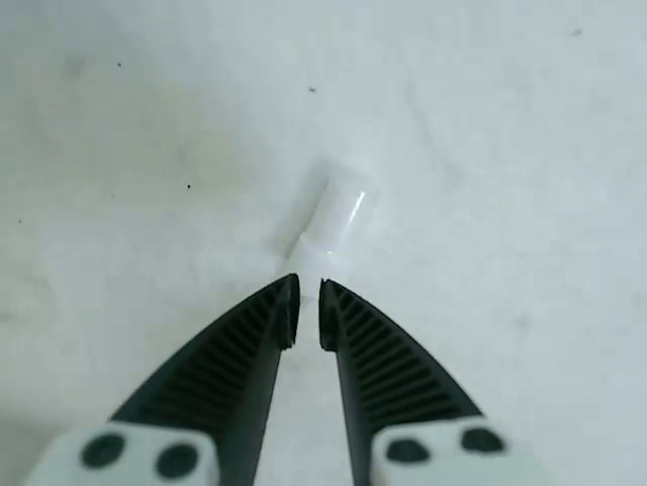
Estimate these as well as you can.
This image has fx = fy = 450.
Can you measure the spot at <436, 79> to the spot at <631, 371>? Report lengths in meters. 0.155
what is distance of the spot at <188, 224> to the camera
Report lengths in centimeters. 17.6
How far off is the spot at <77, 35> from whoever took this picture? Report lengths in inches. 6.0
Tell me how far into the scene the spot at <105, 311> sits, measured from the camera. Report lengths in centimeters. 18.9
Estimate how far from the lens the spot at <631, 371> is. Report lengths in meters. 0.201
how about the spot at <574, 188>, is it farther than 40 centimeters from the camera No.
